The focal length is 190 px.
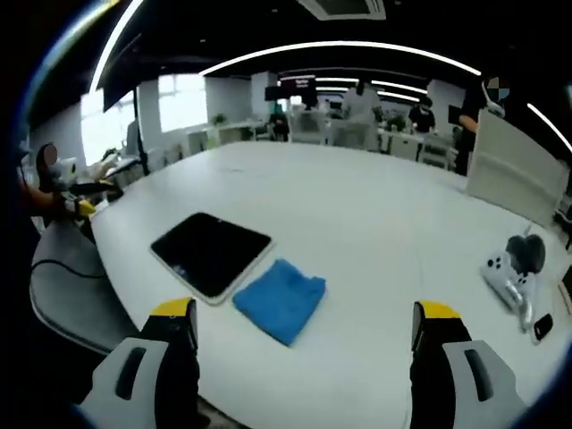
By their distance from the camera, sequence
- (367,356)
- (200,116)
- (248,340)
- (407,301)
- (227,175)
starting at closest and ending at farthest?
(367,356), (248,340), (407,301), (227,175), (200,116)

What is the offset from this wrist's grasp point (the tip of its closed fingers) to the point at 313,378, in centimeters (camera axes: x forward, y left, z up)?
(1.7, -0.6, -11.2)

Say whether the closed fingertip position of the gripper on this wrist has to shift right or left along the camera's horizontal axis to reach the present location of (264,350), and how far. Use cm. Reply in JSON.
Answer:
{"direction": "left", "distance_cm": 4.6}

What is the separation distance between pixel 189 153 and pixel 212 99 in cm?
203.7

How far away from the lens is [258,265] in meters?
0.288

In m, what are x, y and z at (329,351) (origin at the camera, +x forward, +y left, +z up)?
(0.171, -0.037, -0.149)

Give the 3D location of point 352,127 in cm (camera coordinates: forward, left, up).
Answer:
(187.0, -62.9, 102.1)

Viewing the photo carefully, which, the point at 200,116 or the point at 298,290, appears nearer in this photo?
the point at 298,290

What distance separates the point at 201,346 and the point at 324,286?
0.178 metres

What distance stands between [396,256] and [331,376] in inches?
8.98

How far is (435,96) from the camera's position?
3.542 m

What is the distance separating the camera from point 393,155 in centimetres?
252.2

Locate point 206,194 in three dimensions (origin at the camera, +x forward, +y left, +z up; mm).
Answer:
(523, 270, 74)

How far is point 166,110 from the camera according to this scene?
356.1 centimetres

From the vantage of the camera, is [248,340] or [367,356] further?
[248,340]

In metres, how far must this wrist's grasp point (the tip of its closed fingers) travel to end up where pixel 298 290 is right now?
0.116

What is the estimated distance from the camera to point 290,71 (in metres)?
5.307

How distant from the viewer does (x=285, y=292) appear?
233mm

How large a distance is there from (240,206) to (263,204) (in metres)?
0.056

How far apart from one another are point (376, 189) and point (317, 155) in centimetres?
43.1

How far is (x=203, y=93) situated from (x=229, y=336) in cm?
636.9

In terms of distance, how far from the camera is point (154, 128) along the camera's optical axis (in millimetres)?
3450

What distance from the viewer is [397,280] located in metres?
0.253

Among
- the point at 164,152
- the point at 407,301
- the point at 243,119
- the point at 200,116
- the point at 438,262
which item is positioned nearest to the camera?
the point at 407,301

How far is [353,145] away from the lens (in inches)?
78.10

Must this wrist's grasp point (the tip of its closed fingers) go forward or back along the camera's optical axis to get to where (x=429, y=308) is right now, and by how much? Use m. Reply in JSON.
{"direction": "back", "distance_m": 0.047}
